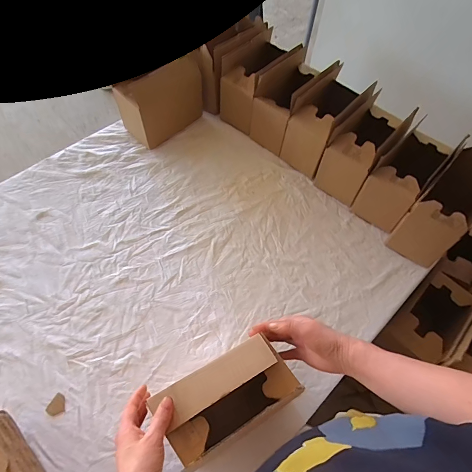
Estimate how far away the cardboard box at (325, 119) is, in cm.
83.5
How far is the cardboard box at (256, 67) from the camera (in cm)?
89.8
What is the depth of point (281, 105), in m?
0.805
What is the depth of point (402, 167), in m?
0.726
